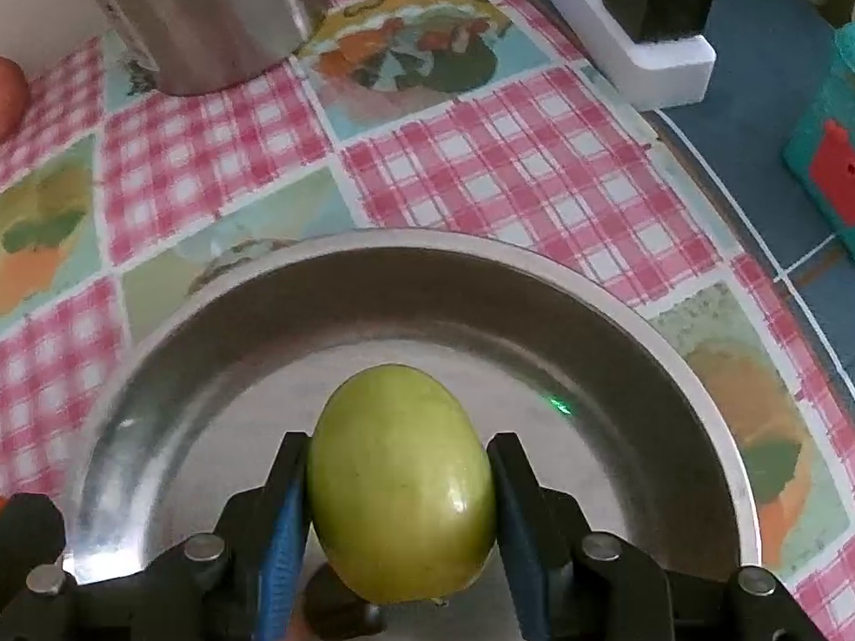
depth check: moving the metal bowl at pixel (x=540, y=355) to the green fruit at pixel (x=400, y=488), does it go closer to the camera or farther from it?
closer

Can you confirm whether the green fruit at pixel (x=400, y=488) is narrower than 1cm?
no

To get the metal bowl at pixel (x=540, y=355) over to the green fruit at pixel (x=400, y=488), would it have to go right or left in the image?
left

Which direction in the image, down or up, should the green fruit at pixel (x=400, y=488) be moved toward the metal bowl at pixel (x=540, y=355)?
up

